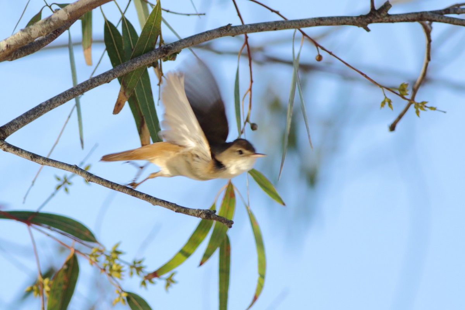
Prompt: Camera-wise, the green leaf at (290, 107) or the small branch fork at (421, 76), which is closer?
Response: The green leaf is the nearer one.

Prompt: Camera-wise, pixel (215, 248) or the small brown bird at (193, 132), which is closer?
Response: The small brown bird at (193, 132) is the nearer one.

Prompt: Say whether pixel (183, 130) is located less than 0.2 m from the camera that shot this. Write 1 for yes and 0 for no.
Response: 0

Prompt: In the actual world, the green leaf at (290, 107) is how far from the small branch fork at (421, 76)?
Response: Close to 0.138 m.

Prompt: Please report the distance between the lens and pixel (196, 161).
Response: Approximately 0.534 m.

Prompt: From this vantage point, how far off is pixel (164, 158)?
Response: Depth: 0.552 m.

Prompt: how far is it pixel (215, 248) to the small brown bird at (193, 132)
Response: About 0.152 m, straight-line.

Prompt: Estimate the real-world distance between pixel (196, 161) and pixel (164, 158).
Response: Roughly 0.031 m in a straight line.

